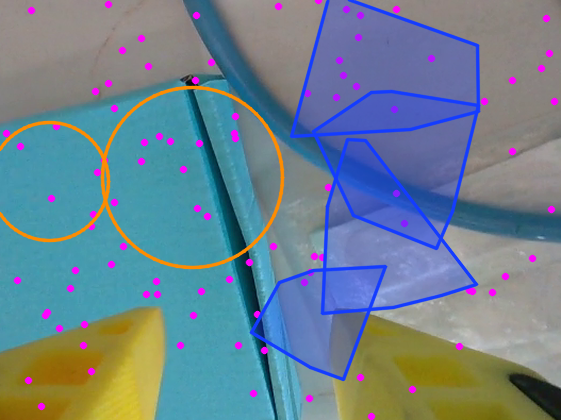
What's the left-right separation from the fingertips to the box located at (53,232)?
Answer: Left by 0.069 m
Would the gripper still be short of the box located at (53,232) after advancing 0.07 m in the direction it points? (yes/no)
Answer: No
